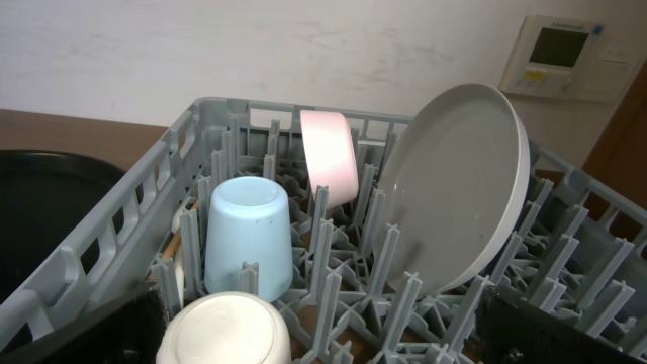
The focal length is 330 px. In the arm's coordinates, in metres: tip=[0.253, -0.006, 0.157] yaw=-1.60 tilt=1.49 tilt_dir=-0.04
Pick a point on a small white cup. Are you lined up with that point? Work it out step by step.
Small white cup: at (227, 330)
Spot straight below the gripper: below the picture
Gap right in the picture ≈ -0.035 m
Gap up in the picture ≈ 0.029 m
Picture right, in the arm's axes = (cos(yaw), sin(yaw)) = (cos(-1.60), sin(-1.60)) = (-0.029, -1.000)
Picture up, in the arm's axes = (-sin(yaw), cos(yaw)) = (1.000, -0.029)
Move = gap right × picture right + gap up × picture up = -0.035 × (-0.029, -1.000) + 0.029 × (1.000, -0.029) = (0.030, 0.034) m
Goal = tip + move = (0.253, -0.006) + (0.030, 0.034) = (0.283, 0.028) m
Length of the move = √(0.030² + 0.034²) = 0.045 m
Lined up (within 0.02 m)? 0.045 ≥ 0.02, so no
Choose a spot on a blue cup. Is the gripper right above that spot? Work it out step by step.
Blue cup: at (248, 232)
Spot straight below the gripper: below the picture
Gap right in the picture ≈ -0.042 m
Gap up in the picture ≈ 0.116 m
Picture right, in the arm's axes = (cos(yaw), sin(yaw)) = (cos(-1.60), sin(-1.60)) = (-0.029, -1.000)
Picture up, in the arm's axes = (-sin(yaw), cos(yaw)) = (1.000, -0.029)
Move = gap right × picture right + gap up × picture up = -0.042 × (-0.029, -1.000) + 0.116 × (1.000, -0.029) = (0.117, 0.039) m
Goal = tip + move = (0.253, -0.006) + (0.117, 0.039) = (0.370, 0.033) m
Length of the move = √(0.117² + 0.039²) = 0.123 m
Lined up (within 0.02 m)? 0.123 ≥ 0.02, so no
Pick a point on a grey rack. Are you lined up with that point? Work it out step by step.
Grey rack: at (573, 281)
Spot straight below the gripper: below the picture
Gap right in the picture ≈ 0.278 m
Gap up in the picture ≈ 0.176 m
Picture right, in the arm's axes = (cos(yaw), sin(yaw)) = (cos(-1.60), sin(-1.60)) = (-0.029, -1.000)
Picture up, in the arm's axes = (-sin(yaw), cos(yaw)) = (1.000, -0.029)
Move = gap right × picture right + gap up × picture up = 0.278 × (-0.029, -1.000) + 0.176 × (1.000, -0.029) = (0.168, -0.283) m
Goal = tip + move = (0.253, -0.006) + (0.168, -0.283) = (0.421, -0.289) m
Length of the move = √(0.168² + (-0.283)²) = 0.329 m
Lined up (within 0.02 m)? 0.329 ≥ 0.02, so no
